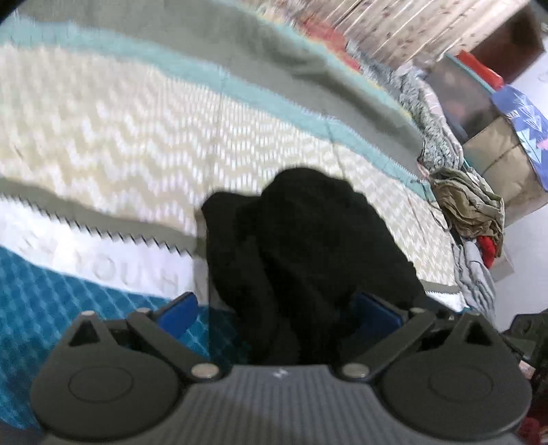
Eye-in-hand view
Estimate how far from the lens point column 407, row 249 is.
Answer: 15.6 in.
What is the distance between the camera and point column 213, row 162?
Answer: 10.3 in.
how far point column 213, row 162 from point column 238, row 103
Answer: 6.3 in.
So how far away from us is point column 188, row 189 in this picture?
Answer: 8.8 in.
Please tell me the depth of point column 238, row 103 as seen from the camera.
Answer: 14.1 in.
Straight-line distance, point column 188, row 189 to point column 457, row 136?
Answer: 46.2 in.
